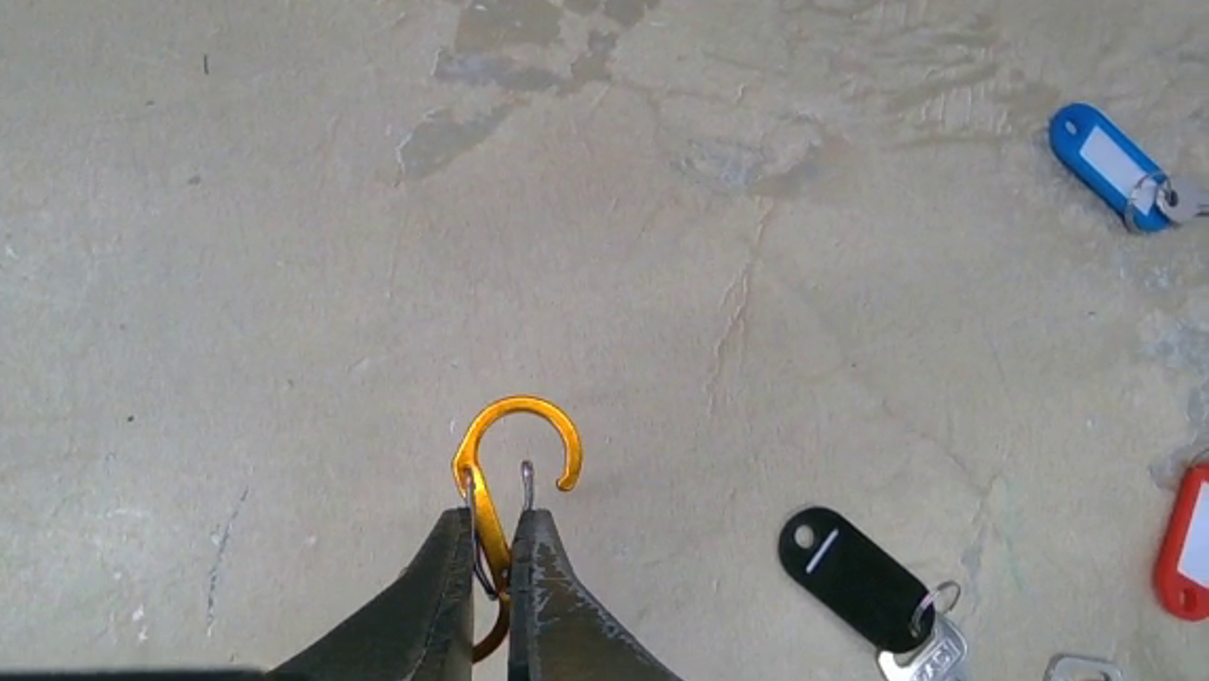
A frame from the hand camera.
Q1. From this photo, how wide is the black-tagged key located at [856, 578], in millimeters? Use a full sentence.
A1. The width across the black-tagged key located at [856, 578] works out to 21 millimeters.

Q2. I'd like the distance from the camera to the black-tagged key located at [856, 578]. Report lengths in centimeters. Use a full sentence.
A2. The depth of the black-tagged key located at [856, 578] is 22.2 centimeters.

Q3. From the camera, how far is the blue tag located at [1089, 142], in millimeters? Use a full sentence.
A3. The camera sees the blue tag located at [1089, 142] at a depth of 246 millimeters.

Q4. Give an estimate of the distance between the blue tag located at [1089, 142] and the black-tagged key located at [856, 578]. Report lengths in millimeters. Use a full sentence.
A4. Measured in 3D, the distance from the blue tag located at [1089, 142] to the black-tagged key located at [856, 578] is 152 millimeters.

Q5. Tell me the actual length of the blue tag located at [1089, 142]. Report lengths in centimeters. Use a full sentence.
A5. Along its longest axis, the blue tag located at [1089, 142] measures 5.0 centimeters.

